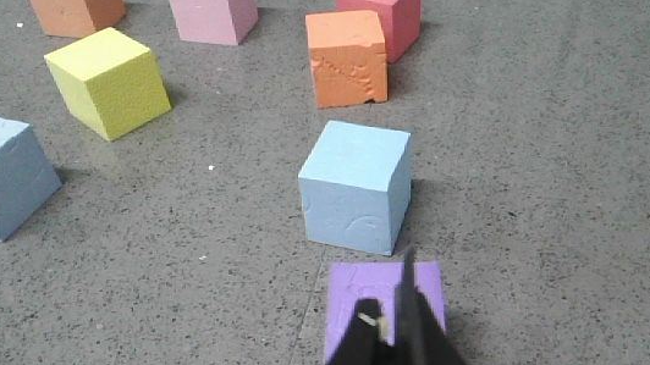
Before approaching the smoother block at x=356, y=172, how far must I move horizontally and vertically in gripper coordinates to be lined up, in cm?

2.0 centimeters to the left, 5.7 centimeters down

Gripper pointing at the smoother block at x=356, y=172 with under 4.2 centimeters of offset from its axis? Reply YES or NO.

NO

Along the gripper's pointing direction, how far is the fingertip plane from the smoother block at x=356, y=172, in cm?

25.3 centimeters

